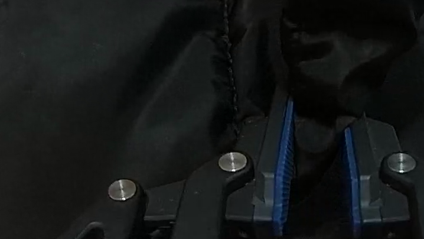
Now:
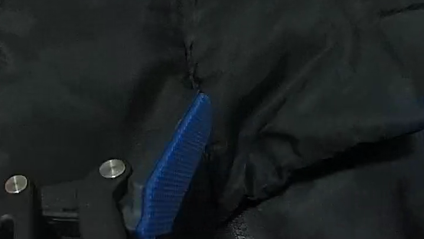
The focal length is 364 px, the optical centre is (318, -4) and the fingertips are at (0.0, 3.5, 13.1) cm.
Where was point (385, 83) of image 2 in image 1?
out of view
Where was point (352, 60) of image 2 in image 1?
[423, 77]
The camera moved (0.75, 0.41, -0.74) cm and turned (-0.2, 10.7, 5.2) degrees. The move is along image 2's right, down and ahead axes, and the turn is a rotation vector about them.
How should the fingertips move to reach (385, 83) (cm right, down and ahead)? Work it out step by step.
Match in image 1: out of view, so can't triangulate
Depth by eye ~ 18.4 cm
Right of the camera ~ 3.5 cm
Down from the camera ~ 4.5 cm
From the fingertips = (right, down, depth) - fingertips = (3.5, 4.5, 18.4) - (0.0, 3.5, 13.1) = (3.5, 1.0, 5.3) cm
Would the fingertips close on that exact spot? no
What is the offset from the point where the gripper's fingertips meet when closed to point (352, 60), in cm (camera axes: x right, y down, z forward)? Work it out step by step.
Match in image 1: (423, 77)
Lens distortion: too large to triangulate
Depth by eye ~ 18.7 cm
Right of the camera = (x - centre x) * depth / focal length = (352 - 318) * 18.7 / 364 = 1.7 cm
Down from the camera = (y - centre y) * depth / focal length = (60 - (-4)) * 18.7 / 364 = 3.3 cm
From the fingertips = (right, down, depth) - fingertips = (1.7, 3.3, 18.7) - (0.0, 3.5, 13.1) = (1.7, -0.2, 5.6) cm
Would the fingertips close on that exact spot? no
